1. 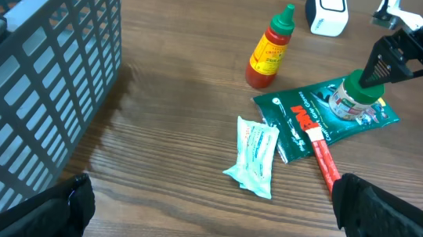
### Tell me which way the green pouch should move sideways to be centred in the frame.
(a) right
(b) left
(b)

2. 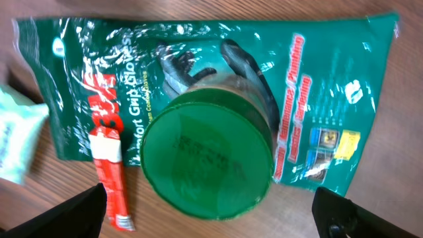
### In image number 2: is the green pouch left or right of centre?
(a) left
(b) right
(a)

